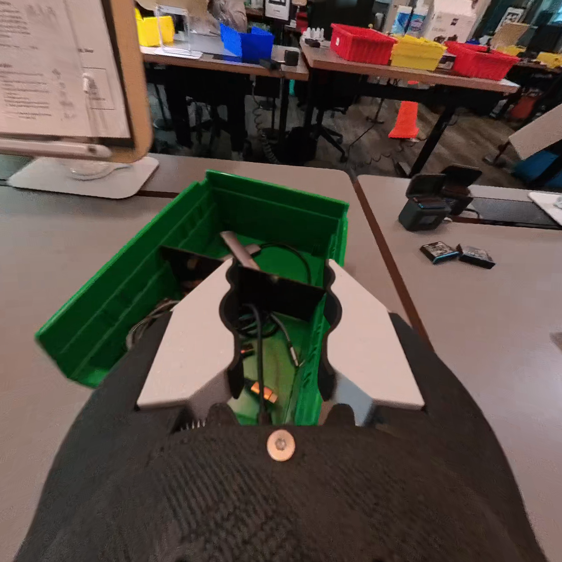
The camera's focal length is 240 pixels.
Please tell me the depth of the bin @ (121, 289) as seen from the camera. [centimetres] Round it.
24 centimetres

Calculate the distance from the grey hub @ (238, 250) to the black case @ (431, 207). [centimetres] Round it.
37 centimetres

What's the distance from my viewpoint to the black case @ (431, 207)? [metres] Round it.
0.45 metres

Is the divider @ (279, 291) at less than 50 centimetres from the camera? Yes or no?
Yes

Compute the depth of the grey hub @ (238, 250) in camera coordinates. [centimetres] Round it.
35 centimetres

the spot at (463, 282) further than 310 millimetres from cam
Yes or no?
Yes

